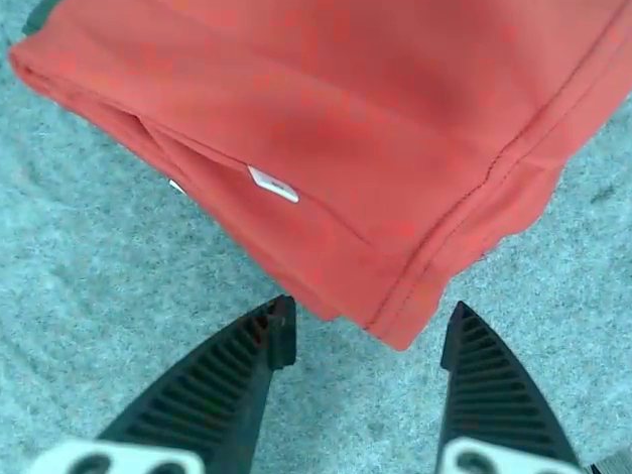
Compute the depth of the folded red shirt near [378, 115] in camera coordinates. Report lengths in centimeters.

about 16.0 centimeters

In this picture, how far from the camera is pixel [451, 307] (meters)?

about 0.227 meters

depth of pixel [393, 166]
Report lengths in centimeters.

about 16.6 centimeters

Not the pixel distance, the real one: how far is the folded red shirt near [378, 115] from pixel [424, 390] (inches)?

about 6.0 inches

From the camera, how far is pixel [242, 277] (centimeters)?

about 22.5 centimeters

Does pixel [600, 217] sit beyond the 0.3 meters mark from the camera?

no

